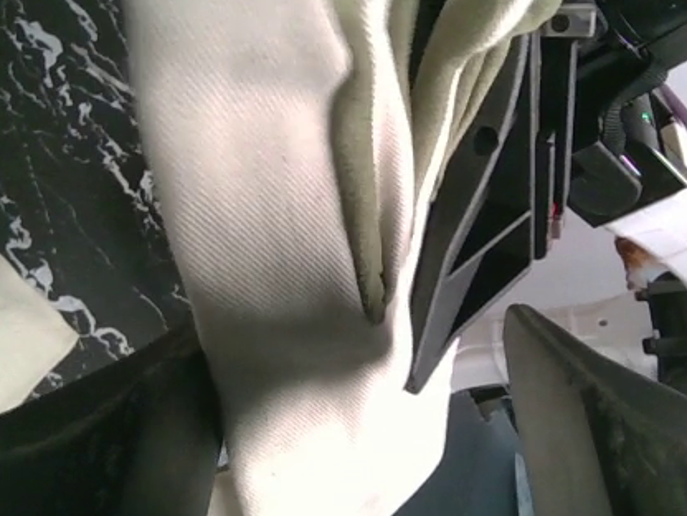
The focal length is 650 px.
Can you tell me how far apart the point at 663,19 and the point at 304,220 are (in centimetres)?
21.6

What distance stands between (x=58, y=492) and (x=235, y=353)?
53 millimetres

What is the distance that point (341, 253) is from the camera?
0.384 feet

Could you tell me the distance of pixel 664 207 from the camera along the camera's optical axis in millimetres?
339

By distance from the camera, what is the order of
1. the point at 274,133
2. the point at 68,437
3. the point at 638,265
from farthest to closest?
the point at 638,265 > the point at 274,133 > the point at 68,437

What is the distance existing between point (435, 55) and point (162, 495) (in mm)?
96

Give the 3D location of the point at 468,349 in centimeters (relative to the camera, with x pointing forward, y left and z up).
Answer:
(54.8, -10.6, -7.7)

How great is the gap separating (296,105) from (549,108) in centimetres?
15.8

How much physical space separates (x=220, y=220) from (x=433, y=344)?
0.384 ft

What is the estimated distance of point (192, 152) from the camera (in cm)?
9.1

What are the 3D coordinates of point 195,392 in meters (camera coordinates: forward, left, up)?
(0.116, 0.026, -0.024)

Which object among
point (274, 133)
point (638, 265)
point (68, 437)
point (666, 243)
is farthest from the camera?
point (638, 265)

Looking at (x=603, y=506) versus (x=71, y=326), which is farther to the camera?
(x=71, y=326)

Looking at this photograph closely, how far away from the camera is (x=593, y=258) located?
2.621 feet

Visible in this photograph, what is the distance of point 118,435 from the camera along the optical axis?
8.3 centimetres

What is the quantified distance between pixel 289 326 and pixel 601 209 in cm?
25.0

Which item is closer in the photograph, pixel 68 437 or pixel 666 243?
pixel 68 437

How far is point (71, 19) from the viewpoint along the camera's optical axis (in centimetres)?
56.0

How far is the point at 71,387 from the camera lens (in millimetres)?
96

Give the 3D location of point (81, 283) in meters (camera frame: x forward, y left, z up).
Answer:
(0.502, 0.199, -0.019)

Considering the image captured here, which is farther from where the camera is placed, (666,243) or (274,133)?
(666,243)

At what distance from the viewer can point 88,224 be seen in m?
0.521

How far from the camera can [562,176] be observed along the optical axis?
0.773 feet
